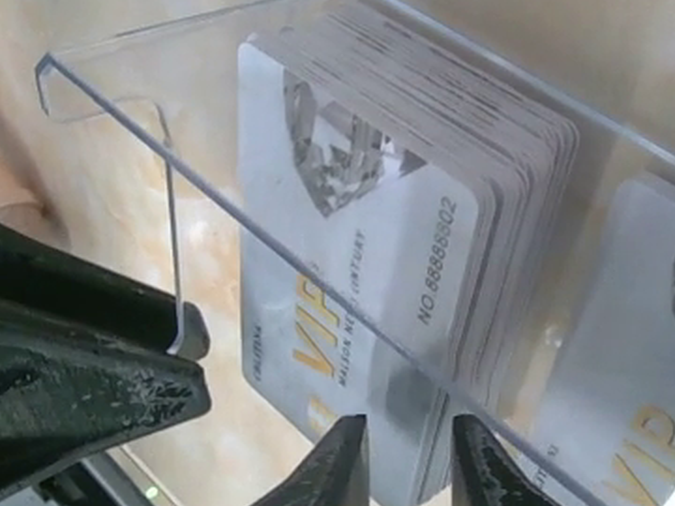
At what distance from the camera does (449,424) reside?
15.5cm

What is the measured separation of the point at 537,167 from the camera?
127mm

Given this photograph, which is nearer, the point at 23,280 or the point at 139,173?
the point at 23,280

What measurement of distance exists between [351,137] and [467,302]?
3.2 centimetres

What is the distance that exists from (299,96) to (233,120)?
8.0 cm

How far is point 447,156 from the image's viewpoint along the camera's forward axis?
0.401 ft

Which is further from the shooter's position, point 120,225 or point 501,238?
point 120,225

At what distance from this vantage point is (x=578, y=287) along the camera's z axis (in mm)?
141

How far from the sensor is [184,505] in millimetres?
395

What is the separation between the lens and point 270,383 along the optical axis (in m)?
0.187

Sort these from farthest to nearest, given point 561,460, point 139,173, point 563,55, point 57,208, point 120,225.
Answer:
point 57,208 → point 120,225 → point 139,173 → point 561,460 → point 563,55

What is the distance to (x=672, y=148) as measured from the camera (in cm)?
12.2

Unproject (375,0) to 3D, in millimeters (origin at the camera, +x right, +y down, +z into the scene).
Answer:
(8, -48, 158)

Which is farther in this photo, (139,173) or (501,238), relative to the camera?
(139,173)

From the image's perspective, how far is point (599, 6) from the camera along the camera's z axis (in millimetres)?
122

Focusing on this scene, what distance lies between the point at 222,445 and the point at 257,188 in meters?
0.190

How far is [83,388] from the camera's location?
16.8 centimetres

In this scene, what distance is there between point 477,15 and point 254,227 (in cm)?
5.8

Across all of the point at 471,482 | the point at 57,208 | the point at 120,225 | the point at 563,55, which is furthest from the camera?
the point at 57,208

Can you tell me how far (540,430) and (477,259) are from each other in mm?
53

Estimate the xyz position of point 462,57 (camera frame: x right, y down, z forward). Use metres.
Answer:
(0.023, -0.035, 0.147)

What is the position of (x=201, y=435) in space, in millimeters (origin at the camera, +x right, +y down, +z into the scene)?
(-55, 75, 335)

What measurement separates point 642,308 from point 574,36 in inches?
1.77
